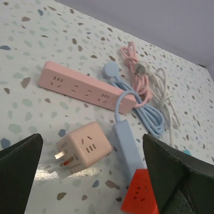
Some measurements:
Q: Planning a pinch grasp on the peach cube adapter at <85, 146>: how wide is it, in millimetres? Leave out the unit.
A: 75
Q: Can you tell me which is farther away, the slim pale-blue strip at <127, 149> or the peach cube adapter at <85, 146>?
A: slim pale-blue strip
